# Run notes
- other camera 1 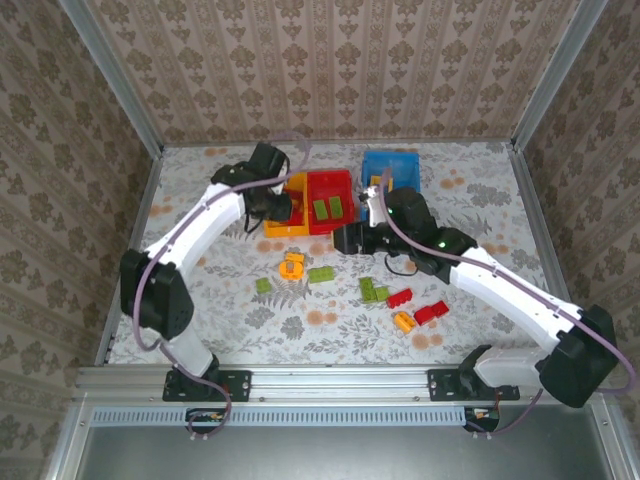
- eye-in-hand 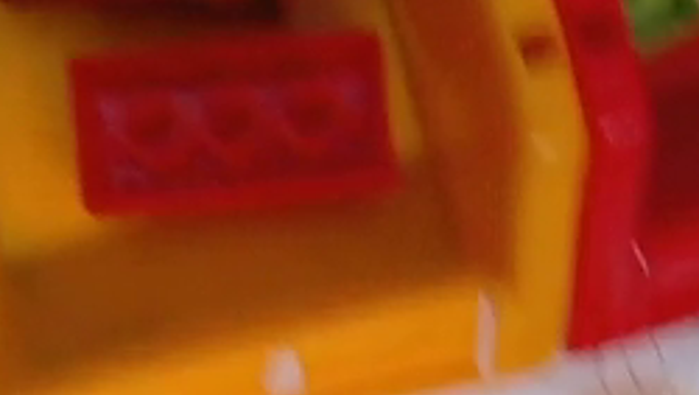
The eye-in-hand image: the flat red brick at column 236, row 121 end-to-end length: 63 mm
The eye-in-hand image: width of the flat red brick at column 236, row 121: 35 mm
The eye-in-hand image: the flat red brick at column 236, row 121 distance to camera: 223 mm
